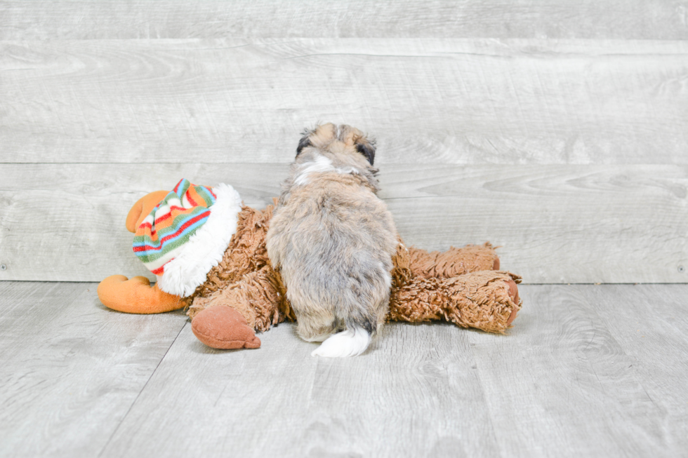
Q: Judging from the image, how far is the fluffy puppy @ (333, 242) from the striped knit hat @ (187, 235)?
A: around 16.3 centimeters
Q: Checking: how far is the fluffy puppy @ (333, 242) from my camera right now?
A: around 75.7 centimeters
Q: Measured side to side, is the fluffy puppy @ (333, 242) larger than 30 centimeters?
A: no
